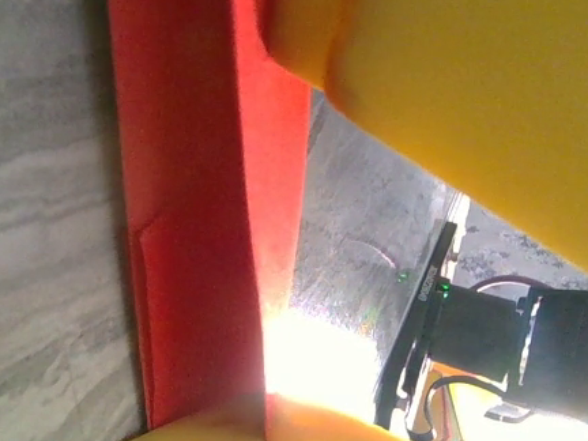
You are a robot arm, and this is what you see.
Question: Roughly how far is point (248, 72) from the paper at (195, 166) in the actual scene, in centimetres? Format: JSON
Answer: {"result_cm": 1.2}

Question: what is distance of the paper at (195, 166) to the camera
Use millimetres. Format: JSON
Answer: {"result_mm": 62}

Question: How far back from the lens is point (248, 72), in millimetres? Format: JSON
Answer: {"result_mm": 60}

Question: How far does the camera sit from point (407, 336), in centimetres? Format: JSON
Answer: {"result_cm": 37.5}

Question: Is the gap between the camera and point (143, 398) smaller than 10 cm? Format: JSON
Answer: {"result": true}

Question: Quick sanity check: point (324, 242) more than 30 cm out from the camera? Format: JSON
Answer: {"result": false}

